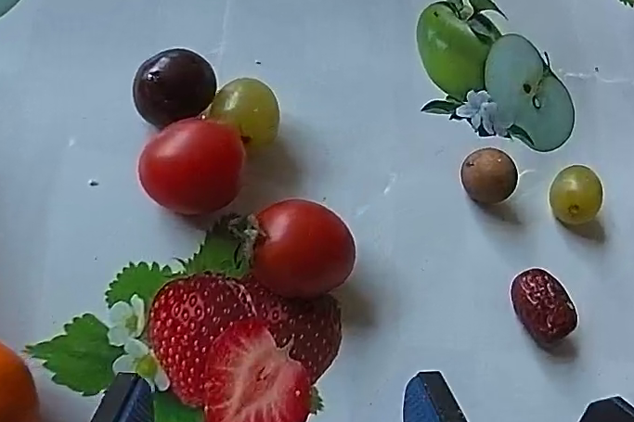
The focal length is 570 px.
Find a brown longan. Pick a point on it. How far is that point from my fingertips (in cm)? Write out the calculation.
Where the fingertips would meet: at (275, 386), depth ≈ 13.1 cm
Brown longan: at (487, 175), depth ≈ 20.5 cm
Ahead = object depth - fingertip depth = 20.5 - 13.1 = 7.4 cm
Right of the fingertips ≈ 8.0 cm
Down from the fingertips ≈ -5.8 cm
Total distance = √(ahead² + right² + down²) = √(7.4² + 8.0² + (-5.8)²) = 12.3 cm
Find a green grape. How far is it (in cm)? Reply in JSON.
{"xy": [247, 112], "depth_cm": 18.3}
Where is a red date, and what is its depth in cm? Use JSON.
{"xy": [543, 305], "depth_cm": 18.9}
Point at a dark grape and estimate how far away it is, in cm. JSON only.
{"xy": [174, 84], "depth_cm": 17.6}
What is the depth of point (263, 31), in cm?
21.6
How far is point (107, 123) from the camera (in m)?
0.189
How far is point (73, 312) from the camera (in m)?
0.164
